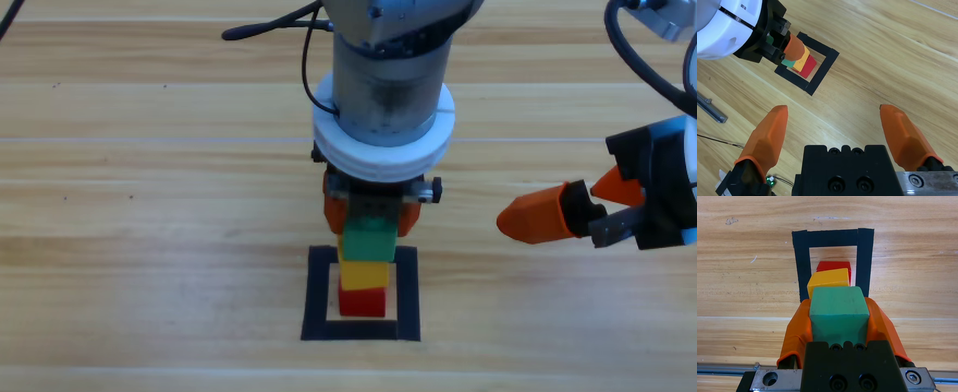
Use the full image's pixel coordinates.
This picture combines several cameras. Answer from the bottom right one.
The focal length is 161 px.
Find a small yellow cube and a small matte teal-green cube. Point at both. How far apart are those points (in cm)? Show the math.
Small yellow cube: at (828, 280), depth ≈ 14.8 cm
Small matte teal-green cube: at (838, 314), depth ≈ 11.0 cm
Gap across the image ≈ 2.7 cm
Depth gap = 14.8 - 11.0 = 3.8 cm
Total distance = √(gap across the image² + depth gap²) = √(2.7² + 3.8²) = 4.7 cm
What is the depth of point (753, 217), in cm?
19.8
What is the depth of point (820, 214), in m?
0.192
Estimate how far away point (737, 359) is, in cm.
31.4
